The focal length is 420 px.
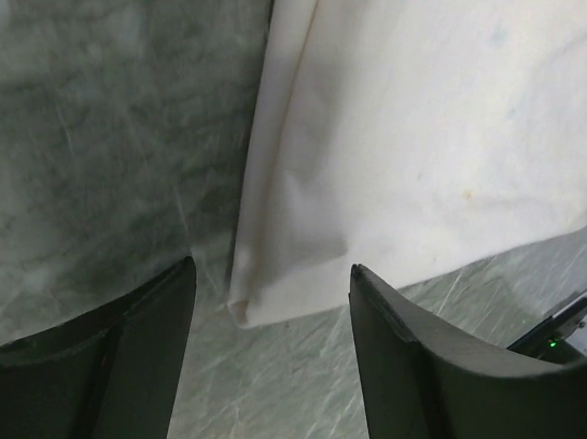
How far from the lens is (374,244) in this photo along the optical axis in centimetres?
17.4

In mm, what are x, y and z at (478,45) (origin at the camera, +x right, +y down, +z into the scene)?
(69, -64, 156)

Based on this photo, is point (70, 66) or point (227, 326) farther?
point (227, 326)

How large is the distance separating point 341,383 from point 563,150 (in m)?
0.19

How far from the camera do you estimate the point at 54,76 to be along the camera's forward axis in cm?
9.8

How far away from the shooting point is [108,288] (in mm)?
137

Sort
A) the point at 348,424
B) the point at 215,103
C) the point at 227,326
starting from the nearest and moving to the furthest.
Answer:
1. the point at 215,103
2. the point at 227,326
3. the point at 348,424

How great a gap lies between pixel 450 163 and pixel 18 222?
0.16 m

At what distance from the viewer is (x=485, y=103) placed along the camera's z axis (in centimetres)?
17.5

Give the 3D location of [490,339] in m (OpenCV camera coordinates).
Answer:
(0.193, 0.118, 0.413)

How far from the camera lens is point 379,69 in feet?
0.46

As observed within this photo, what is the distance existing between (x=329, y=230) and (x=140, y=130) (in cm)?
7.5

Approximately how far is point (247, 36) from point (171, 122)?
0.03 metres

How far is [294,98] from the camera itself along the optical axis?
0.14 meters

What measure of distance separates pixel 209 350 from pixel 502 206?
0.16 meters

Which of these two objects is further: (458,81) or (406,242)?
(406,242)

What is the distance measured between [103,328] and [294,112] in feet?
0.29

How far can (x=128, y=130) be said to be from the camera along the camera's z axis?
0.373ft

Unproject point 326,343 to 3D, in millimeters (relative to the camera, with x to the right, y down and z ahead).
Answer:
(19, 70, 237)

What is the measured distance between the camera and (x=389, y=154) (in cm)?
16.0

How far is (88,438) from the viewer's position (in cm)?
7.2

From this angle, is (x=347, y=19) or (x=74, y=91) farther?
(x=347, y=19)

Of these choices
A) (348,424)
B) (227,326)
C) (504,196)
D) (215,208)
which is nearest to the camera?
(215,208)
